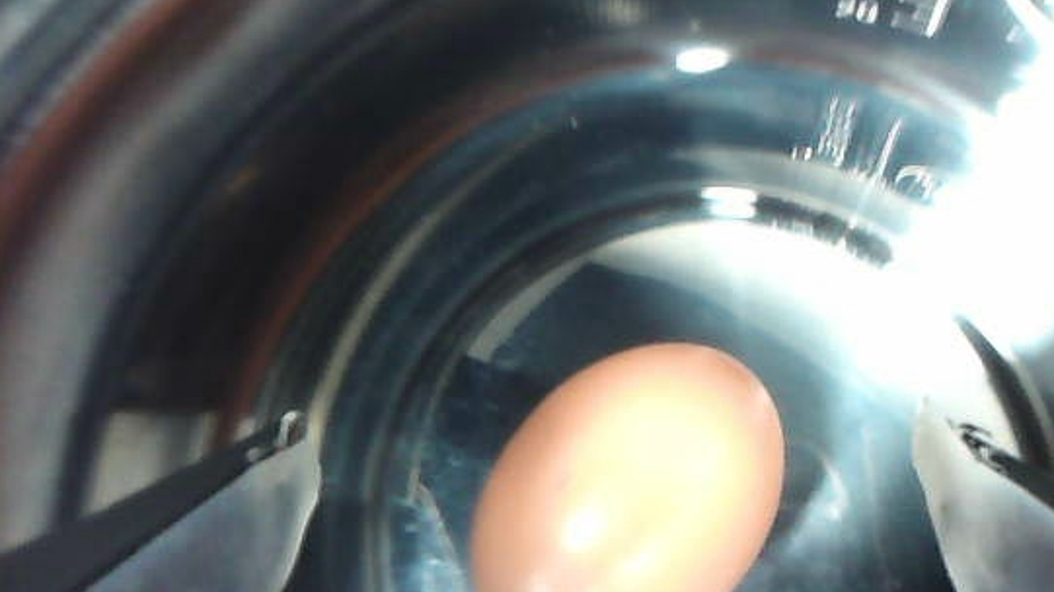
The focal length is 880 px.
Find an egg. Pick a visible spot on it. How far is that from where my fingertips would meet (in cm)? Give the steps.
Where the fingertips would meet: pixel (622, 439), depth: about 13.4 cm
Egg: pixel (628, 507), depth: about 12.6 cm
Forward = object depth - fingertip depth = 12.6 - 13.4 = -0.8 cm
Right of the fingertips: about 0.1 cm
Down from the fingertips: about 0.8 cm
Straight-line distance = sqrt(forward^2 + right^2 + down^2) = sqrt((-0.8)^2 + 0.1^2 + 0.8^2) = 1.1 cm
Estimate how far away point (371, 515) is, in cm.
17.6
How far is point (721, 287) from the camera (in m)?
0.19
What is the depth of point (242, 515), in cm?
9.9
